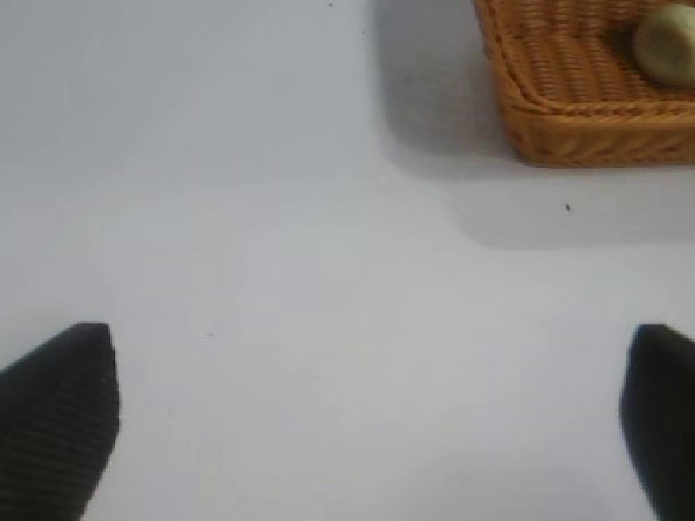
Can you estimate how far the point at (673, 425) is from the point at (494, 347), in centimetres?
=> About 26.0 cm.
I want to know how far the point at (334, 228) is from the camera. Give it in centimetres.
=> About 40.3 cm.
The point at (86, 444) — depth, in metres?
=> About 0.116 m.
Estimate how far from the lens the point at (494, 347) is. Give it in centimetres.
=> About 36.5 cm.
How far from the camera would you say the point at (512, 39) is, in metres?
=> About 0.482 m.
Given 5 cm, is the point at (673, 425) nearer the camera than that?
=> No.
